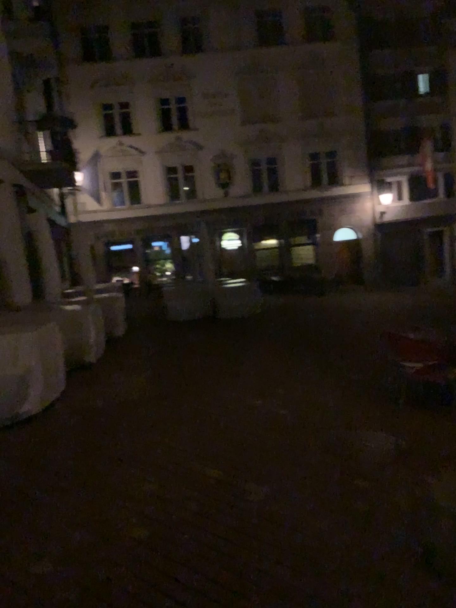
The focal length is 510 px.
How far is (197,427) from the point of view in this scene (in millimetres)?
4789

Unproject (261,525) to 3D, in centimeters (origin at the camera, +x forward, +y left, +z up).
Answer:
(306, -21, -137)

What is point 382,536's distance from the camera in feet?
9.44

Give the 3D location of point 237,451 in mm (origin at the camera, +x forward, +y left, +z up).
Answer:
(4207, -87, -1271)

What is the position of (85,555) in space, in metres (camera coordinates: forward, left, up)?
(2.78, 0.77, -1.41)

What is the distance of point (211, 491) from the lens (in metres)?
3.51

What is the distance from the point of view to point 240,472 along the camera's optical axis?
3.80 m

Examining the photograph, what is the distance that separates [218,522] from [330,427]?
6.19 feet

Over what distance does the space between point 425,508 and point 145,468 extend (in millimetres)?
2016

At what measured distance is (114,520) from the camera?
3154 millimetres

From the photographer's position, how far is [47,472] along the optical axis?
12.8 feet

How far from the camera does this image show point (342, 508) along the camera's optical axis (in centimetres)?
322

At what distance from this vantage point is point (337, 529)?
9.75 ft

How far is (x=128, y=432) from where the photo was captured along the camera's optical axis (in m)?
4.70
